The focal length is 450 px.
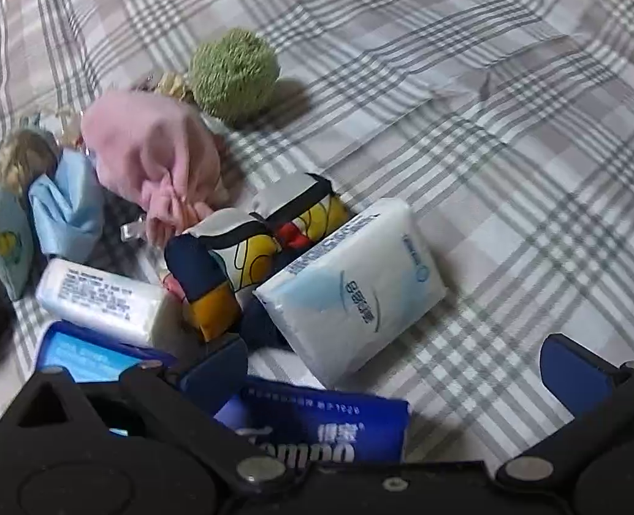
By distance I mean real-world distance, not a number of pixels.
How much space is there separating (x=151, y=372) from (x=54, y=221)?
0.555 feet

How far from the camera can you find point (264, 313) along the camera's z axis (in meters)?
0.20

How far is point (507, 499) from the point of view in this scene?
5.0 centimetres

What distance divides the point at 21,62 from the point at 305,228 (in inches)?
15.33

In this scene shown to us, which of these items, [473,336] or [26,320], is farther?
[26,320]

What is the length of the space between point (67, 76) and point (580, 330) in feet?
1.51

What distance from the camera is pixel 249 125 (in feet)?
1.00

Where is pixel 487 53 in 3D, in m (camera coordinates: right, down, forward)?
(0.133, -0.165, 0.325)

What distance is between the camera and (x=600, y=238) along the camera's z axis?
0.23 metres

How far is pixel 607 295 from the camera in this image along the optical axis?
0.705 feet

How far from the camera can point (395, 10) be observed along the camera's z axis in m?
0.36

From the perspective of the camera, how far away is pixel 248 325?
20.6 cm

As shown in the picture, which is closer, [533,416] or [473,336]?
[533,416]

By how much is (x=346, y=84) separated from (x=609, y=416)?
29.7 centimetres

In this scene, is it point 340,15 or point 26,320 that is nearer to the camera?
point 26,320

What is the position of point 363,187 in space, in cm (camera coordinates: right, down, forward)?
(2.7, -4.0, 26.3)

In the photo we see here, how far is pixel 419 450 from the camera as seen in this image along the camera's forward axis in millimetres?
191

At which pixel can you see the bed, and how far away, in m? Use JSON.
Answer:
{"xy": [571, 99], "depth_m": 0.299}
